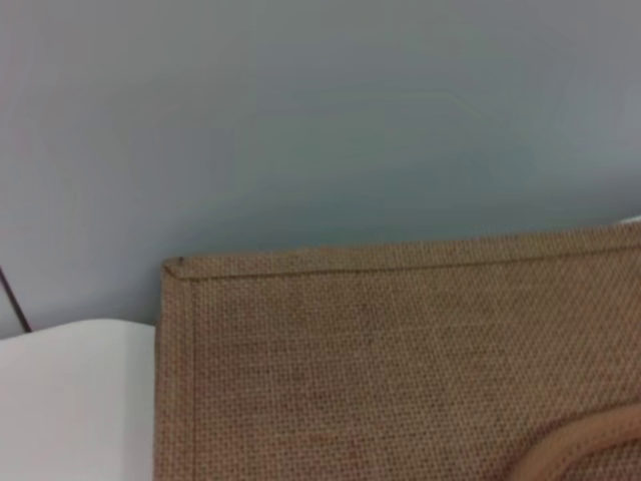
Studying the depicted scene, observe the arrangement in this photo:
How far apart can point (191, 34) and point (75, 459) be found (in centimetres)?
17.2

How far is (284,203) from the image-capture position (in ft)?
0.908

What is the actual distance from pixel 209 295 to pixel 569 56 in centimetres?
18.4

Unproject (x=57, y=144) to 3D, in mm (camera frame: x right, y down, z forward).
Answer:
(-95, -37, 229)

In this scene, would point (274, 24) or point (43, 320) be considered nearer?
point (274, 24)

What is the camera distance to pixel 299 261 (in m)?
0.280

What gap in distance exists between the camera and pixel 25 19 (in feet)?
0.641

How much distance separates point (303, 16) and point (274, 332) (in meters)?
0.127

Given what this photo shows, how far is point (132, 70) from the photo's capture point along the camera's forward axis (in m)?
0.216

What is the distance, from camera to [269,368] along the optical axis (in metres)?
0.252

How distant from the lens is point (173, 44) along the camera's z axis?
8.38 inches

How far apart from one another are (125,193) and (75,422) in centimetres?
9.9

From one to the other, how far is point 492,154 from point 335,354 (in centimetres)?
11.9

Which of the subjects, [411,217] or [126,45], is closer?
[126,45]

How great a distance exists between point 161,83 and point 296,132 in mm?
58

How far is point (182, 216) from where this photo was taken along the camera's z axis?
0.268 m

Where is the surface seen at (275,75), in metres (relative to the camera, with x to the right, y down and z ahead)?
(-0.014, -0.063, 0.231)

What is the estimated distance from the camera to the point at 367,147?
0.873ft

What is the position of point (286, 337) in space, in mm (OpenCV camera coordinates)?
(-11, 40, 260)

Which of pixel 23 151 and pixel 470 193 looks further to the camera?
pixel 470 193

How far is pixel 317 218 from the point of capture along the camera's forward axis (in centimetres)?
28.8
